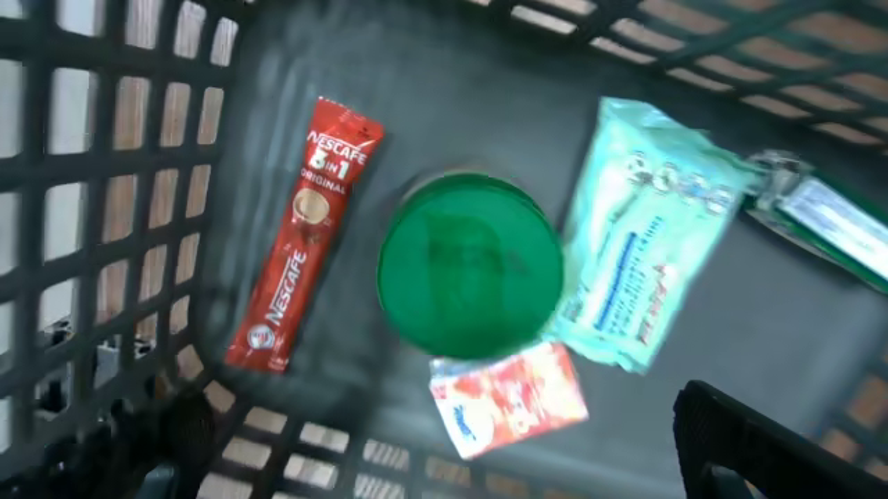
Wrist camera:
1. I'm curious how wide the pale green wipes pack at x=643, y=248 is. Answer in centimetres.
about 7.6 centimetres
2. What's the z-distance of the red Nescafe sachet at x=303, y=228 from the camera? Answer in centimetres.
about 23.9 centimetres
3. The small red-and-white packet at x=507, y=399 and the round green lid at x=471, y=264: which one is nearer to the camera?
the round green lid
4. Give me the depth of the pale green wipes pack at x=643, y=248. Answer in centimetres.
about 22.8 centimetres
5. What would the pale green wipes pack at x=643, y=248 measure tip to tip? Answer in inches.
about 4.9 inches
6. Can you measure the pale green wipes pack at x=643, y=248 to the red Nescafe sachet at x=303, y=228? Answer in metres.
about 0.177 metres
